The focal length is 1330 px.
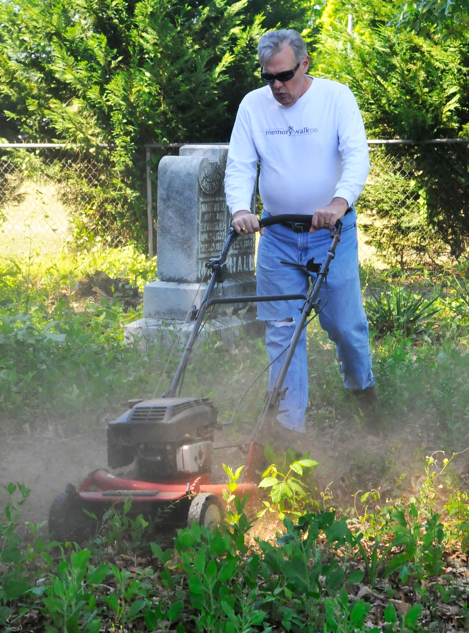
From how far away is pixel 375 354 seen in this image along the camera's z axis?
10609mm

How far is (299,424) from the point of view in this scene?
6.87m

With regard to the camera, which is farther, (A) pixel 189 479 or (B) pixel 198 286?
(B) pixel 198 286

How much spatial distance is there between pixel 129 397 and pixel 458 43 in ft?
28.6

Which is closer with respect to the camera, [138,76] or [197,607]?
[197,607]

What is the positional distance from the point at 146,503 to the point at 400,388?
144 inches

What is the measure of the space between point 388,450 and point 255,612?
364 centimetres

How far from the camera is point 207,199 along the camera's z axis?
476 inches

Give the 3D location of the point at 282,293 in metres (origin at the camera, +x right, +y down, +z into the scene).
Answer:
(0.26, -0.12, 7.14)

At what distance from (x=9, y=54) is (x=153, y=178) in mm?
3136

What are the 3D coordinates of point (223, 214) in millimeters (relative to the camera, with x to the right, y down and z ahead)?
(-107, -967, 12672)

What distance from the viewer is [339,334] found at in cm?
726

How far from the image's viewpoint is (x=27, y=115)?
20812 mm

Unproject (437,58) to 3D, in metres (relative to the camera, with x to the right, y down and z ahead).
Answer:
(2.49, -3.17, 16.39)

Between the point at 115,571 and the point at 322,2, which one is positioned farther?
the point at 322,2

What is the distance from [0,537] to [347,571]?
58.7 inches

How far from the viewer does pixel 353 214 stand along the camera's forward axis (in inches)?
285

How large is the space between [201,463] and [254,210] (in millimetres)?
7960

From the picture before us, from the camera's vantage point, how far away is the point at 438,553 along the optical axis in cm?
495

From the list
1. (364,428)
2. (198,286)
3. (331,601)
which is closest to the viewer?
(331,601)

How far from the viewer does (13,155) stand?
2012 centimetres

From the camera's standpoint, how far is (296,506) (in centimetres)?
611

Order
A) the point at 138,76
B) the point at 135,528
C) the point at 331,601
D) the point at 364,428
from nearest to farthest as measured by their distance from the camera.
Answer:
the point at 331,601, the point at 135,528, the point at 364,428, the point at 138,76
